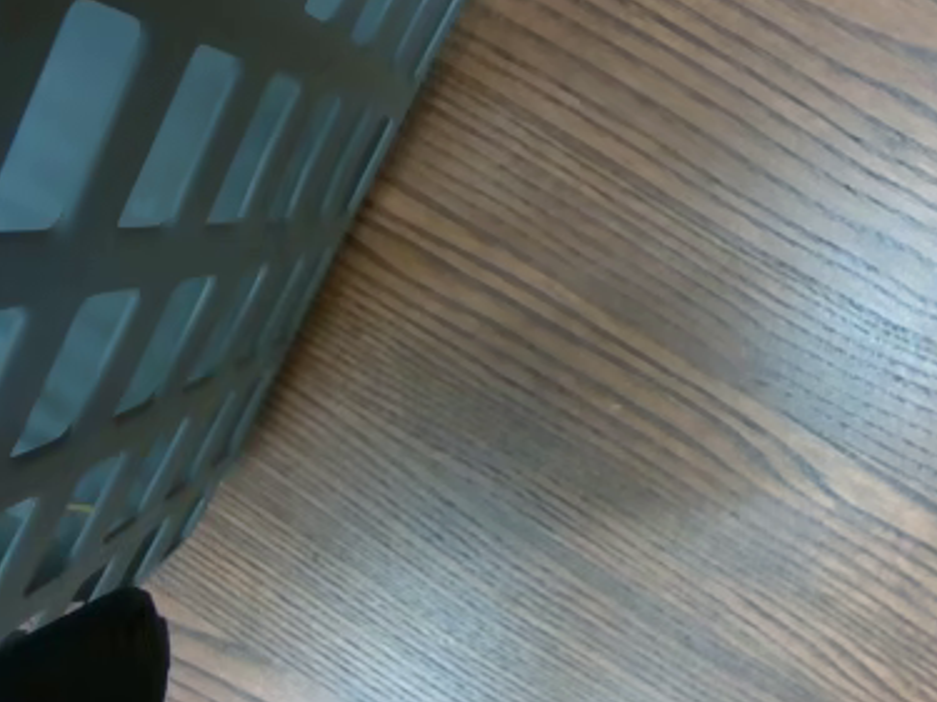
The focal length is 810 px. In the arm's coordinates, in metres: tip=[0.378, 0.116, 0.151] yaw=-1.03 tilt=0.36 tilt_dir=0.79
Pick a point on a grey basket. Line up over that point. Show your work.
Grey basket: pixel (133, 76)
Where the gripper would land: (626, 404)
Offset right in the picture ≈ -0.052 m
Offset up in the picture ≈ 0.065 m
Picture right, in the arm's axes = (cos(yaw), sin(yaw)) = (cos(-1.03), sin(-1.03)) = (0.515, -0.857)
Picture up, in the arm's axes = (-sin(yaw), cos(yaw)) = (0.857, 0.515)
Move = offset right × picture right + offset up × picture up = -0.052 × (0.515, -0.857) + 0.065 × (0.857, 0.515) = (0.029, 0.078) m
New position = tip + move = (0.378, 0.116) + (0.029, 0.078) = (0.407, 0.194) m
Length of the move = √(0.029² + 0.078²) = 0.083 m
Lined up already (within 0.02 m)? 0.083 ≥ 0.02, so no
